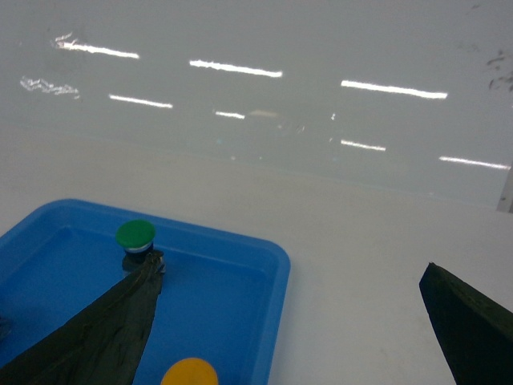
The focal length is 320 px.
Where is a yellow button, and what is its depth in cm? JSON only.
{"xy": [190, 372], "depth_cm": 22.3}
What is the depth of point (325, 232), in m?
0.463
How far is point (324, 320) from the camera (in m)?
0.352
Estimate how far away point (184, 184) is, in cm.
53.2
